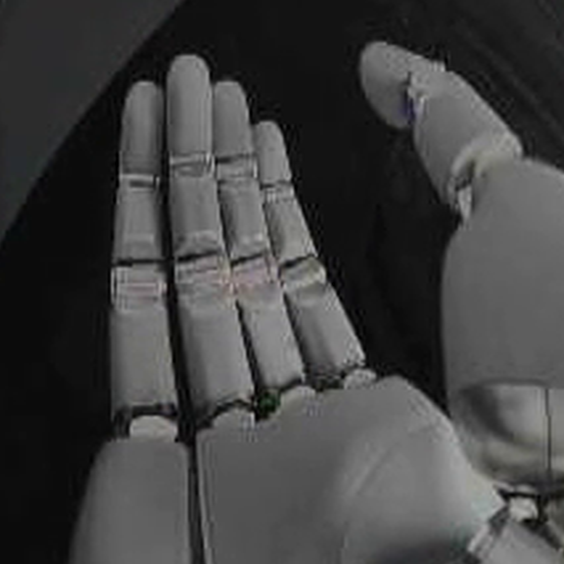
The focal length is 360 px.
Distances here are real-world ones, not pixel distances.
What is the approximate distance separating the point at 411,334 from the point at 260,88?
0.43m

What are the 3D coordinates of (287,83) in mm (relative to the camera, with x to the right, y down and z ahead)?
(2, -283, 601)

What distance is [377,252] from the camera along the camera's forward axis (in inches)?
23.36

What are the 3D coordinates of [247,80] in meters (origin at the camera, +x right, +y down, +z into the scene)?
(-0.069, -0.273, 0.580)

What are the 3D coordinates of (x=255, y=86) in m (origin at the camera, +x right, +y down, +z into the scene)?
(-0.054, -0.267, 0.583)

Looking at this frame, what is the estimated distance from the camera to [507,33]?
833 millimetres

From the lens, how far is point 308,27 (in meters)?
0.63

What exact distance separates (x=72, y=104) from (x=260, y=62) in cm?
44.3

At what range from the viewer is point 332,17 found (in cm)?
65.2

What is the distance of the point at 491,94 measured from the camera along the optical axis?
748mm

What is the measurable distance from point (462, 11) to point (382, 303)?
744 millimetres

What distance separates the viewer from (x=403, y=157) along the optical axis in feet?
2.09

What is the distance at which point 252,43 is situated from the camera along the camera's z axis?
59.4 cm

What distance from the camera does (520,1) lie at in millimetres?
905

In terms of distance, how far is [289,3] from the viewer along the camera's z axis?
0.63 meters
